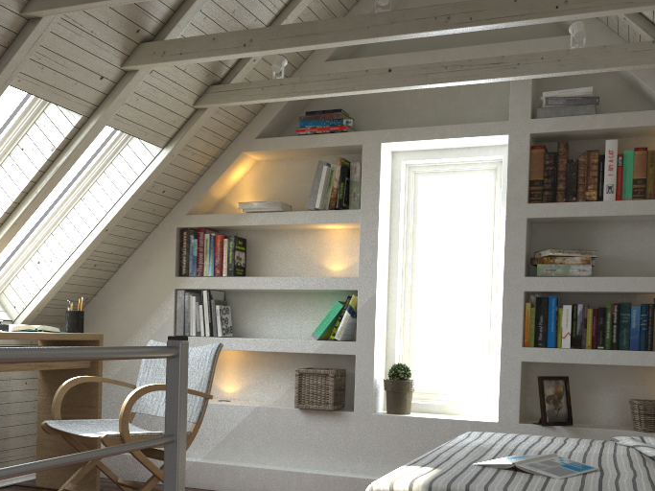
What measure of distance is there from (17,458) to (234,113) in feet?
6.98

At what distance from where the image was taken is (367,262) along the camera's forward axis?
4194 mm

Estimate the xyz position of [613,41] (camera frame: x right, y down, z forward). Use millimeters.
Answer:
(1238, -873, 3933)

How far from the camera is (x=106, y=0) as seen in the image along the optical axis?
9.05ft

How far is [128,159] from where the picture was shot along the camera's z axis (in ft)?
13.6

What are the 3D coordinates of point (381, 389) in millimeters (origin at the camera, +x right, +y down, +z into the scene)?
(273, 728, 4241)

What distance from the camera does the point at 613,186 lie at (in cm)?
389

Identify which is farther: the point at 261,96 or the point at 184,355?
the point at 261,96

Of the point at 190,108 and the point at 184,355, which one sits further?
the point at 190,108

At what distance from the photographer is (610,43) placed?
3934mm

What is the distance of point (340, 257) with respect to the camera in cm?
446

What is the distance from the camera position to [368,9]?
433 cm

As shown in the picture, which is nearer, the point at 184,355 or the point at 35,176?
the point at 184,355

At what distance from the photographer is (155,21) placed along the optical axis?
11.1ft

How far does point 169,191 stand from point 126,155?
35cm

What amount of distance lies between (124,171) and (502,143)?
183cm

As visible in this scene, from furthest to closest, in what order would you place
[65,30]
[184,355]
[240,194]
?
[240,194] > [65,30] > [184,355]

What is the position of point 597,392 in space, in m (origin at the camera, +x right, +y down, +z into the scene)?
(1.25, 0.69, 3.97)

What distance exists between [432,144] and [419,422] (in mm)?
1351

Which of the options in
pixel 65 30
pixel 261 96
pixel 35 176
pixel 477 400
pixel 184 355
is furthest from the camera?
pixel 477 400

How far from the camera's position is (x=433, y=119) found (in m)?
4.37

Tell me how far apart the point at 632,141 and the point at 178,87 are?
6.79 ft

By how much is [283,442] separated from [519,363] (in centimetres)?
124
